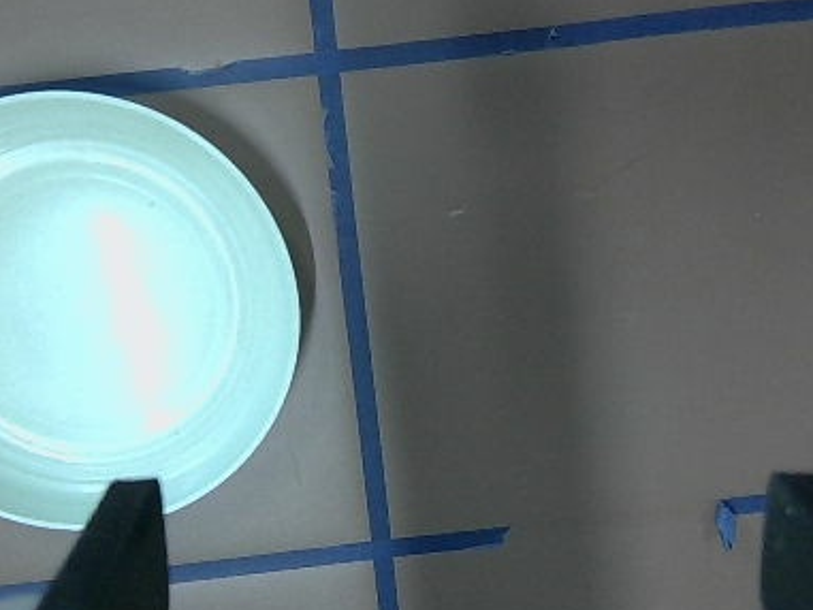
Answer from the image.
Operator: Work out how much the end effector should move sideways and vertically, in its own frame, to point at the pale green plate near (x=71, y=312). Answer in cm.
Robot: Left by 16.3 cm and down by 4.5 cm
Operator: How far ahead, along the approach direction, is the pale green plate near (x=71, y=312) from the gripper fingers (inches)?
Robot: Approximately 11.3 in
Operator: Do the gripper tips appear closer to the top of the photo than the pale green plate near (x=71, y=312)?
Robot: No
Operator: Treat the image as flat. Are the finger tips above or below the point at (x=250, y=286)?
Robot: Below
